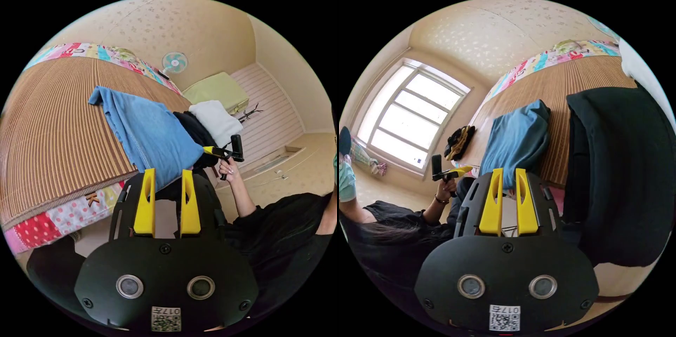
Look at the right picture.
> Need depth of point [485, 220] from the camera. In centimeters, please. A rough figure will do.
6 cm
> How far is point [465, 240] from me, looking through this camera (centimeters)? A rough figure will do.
5 cm
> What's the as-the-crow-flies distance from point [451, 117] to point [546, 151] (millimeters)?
1702 mm
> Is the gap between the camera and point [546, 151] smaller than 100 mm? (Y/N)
N
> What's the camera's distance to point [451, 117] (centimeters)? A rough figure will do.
131 cm
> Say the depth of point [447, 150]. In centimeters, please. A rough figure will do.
65 cm
